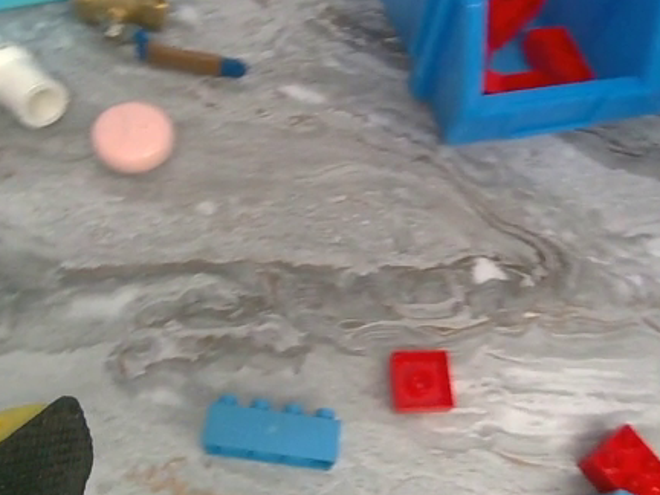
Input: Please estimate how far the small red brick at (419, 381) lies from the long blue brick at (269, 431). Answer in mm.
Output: 87 mm
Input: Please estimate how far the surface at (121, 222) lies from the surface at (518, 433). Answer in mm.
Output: 259 mm
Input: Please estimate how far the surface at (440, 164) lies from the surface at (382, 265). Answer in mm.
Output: 91 mm
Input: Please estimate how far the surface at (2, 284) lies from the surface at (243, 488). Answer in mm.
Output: 172 mm
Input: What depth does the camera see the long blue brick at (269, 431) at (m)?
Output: 0.288 m
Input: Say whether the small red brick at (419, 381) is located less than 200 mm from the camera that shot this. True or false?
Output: false
